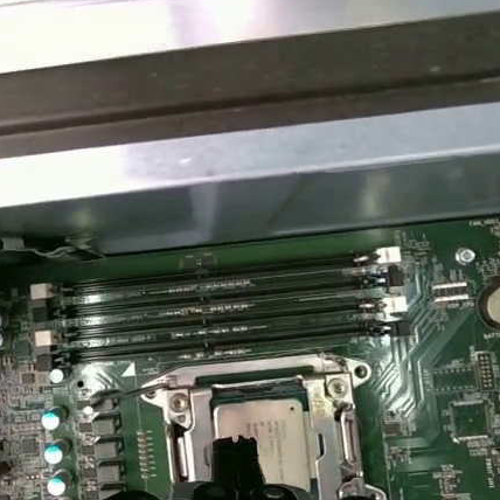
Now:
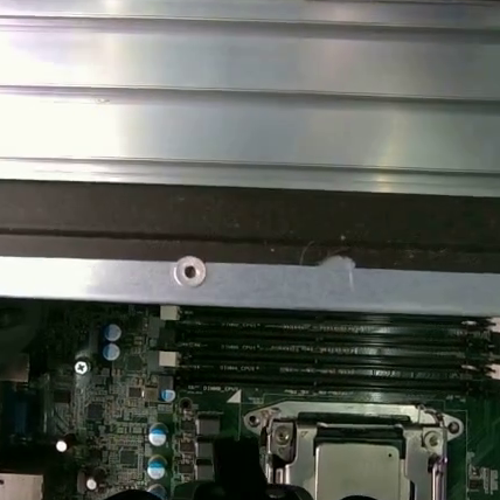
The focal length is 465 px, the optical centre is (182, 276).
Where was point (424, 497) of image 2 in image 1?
[335, 447]
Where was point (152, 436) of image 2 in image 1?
[44, 420]
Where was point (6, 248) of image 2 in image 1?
out of view
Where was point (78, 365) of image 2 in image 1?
out of view
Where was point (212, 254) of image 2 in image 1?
moved
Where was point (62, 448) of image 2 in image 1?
out of view
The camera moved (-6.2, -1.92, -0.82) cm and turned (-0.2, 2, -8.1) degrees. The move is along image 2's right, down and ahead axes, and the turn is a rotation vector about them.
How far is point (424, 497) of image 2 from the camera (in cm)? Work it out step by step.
Match in image 1: (335, 447)
Lens distortion: small
Without the rotation = (335, 447) rotated by (0.2, -2, 8.1) degrees = (292, 462)
Parallax in x = 292 - 424 = -132 px
Pixels from centre = 292 - 182 = 110 px
Depth = (focal length * move right - pixels from centre * move ahead) / parallax = (465 * (-6.2) - 110 * (-0.82)) / (-132) = (-2883 - (-90.2)) / (-132) = -2792.8 / (-132) = 21.2 cm
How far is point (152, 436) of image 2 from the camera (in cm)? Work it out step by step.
Match in image 1: (44, 420)
Lens distortion: small
Without the rotation = (44, 420) rotated by (0.2, -2, 8.1) degrees = (7, 398)
Parallax in x = 7 - 152 = -145 px
Pixels from centre = 7 - 182 = -175 px
Depth = (focal length * move right - pixels from centre * move ahead) / parallax = (465 * (-6.2) - (-175) * (-0.82)) / (-145) = (-2883 - 143.5) / (-145) = -3026.5 / (-145) = 20.9 cm
